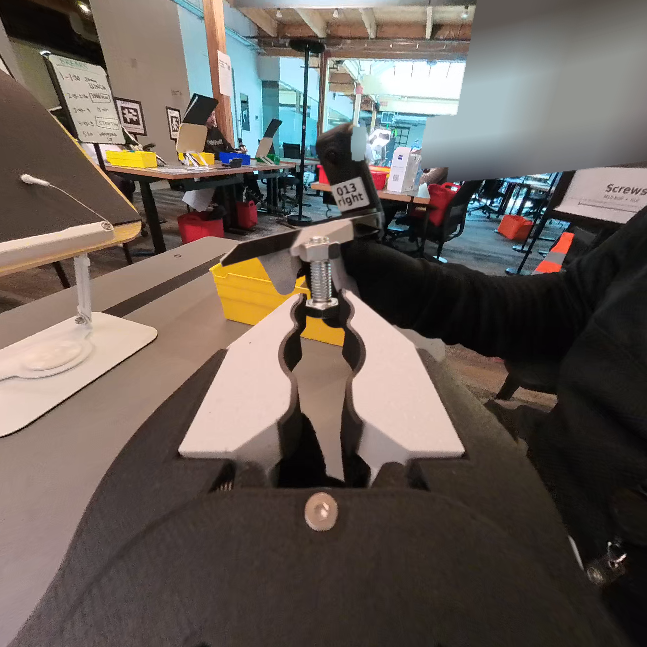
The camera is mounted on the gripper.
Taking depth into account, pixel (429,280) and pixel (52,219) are 454 mm apart.
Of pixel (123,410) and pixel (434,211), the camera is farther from pixel (434,211).
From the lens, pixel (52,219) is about 327 mm away.
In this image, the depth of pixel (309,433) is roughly 320 mm.
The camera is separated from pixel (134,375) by 379 mm.
